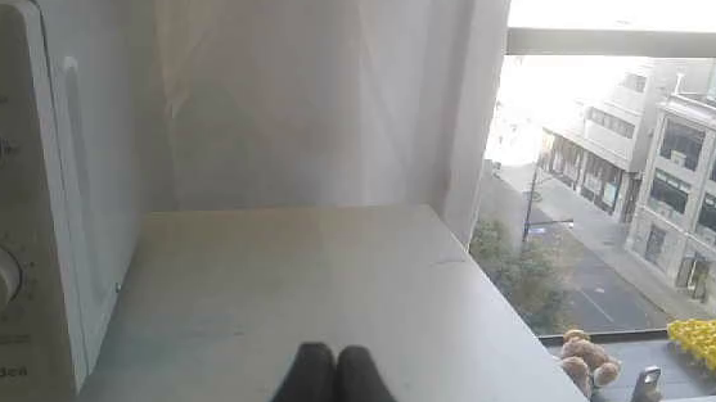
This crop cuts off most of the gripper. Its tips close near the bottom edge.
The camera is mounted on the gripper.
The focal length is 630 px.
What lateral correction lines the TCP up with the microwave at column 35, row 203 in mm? left 159 mm
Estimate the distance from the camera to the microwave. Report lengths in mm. 346 mm
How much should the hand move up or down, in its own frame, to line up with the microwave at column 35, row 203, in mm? down 38 mm
